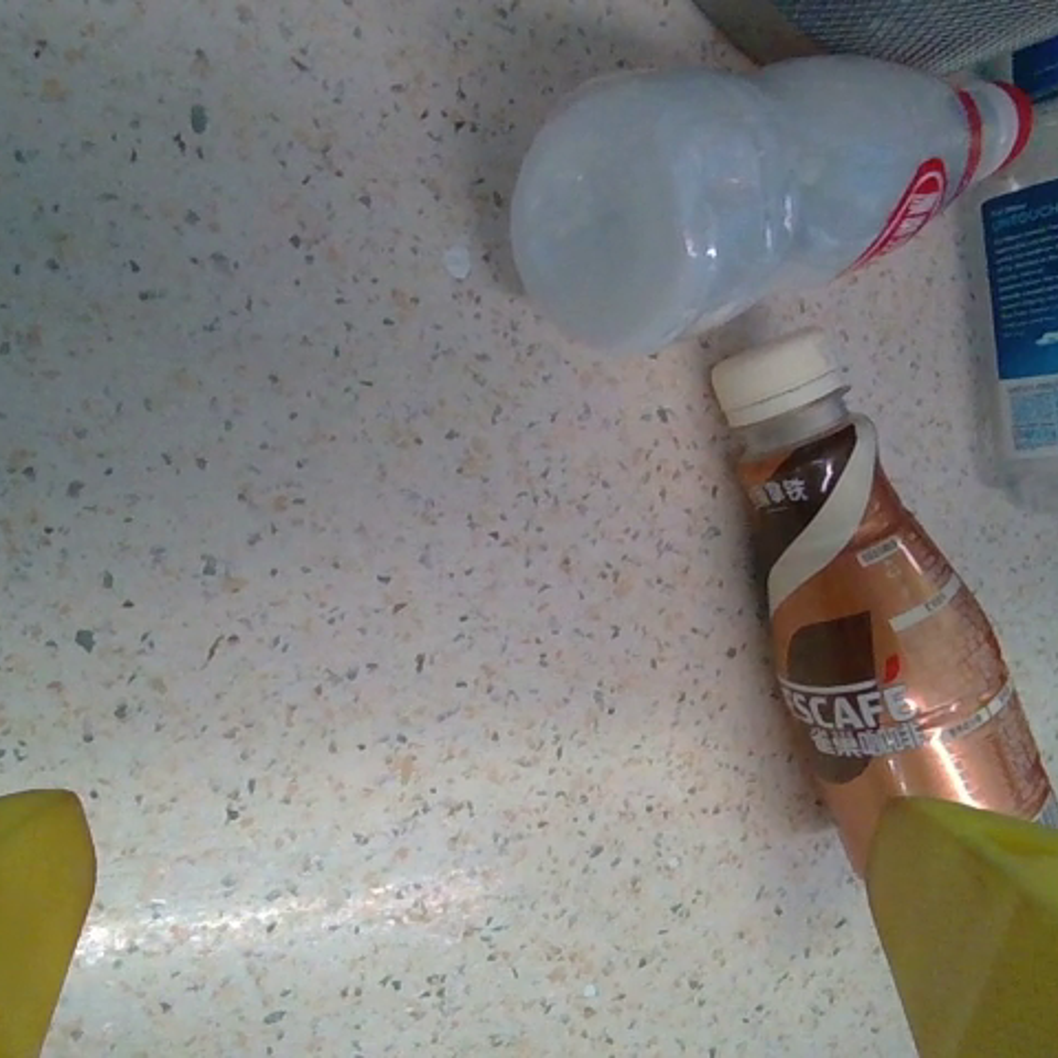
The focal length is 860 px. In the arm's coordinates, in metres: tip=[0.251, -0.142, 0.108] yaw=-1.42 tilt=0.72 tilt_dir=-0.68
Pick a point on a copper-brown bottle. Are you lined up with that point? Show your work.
Copper-brown bottle: at (898, 693)
Spot straight below the gripper: (218, 689)
Gap right in the image: about 0.158 m
Gap up in the image: about -0.009 m
Image right, in the arm's axes = (cos(yaw), sin(yaw)) = (cos(-1.42), sin(-1.42)) = (0.150, -0.989)
Image up, in the arm's axes = (-sin(yaw), cos(yaw)) = (0.989, 0.150)
Move = gap right * image right + gap up * image up = 0.158 * (0.150, -0.989) + (-0.009) * (0.989, 0.150) = (0.015, -0.158) m
New position = tip + move = (0.251, -0.142) + (0.015, -0.158) = (0.266, -0.300) m
Length of the move = sqrt(0.015^2 + (-0.158)^2) = 0.159 m
Lined up (within 0.02 m)? 0.159 >= 0.02, so no
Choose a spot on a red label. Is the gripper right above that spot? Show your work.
Red label: at (922, 199)
Spot straight below the gripper: (218, 689)
Gap right in the image: about 0.161 m
Gap up in the image: about 0.116 m
Image right, in the arm's axes = (cos(yaw), sin(yaw)) = (cos(-1.42), sin(-1.42)) = (0.150, -0.989)
Image up, in the arm's axes = (-sin(yaw), cos(yaw)) = (0.989, 0.150)
Move = gap right * image right + gap up * image up = 0.161 * (0.150, -0.989) + 0.116 * (0.989, 0.150) = (0.139, -0.142) m
New position = tip + move = (0.251, -0.142) + (0.139, -0.142) = (0.390, -0.284) m
Length of the move = sqrt(0.139^2 + (-0.142)^2) = 0.199 m
Lined up (within 0.02 m)? 0.199 >= 0.02, so no
